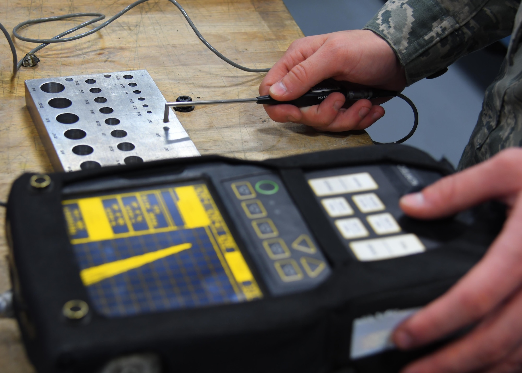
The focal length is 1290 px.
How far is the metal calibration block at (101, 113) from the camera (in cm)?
106.7
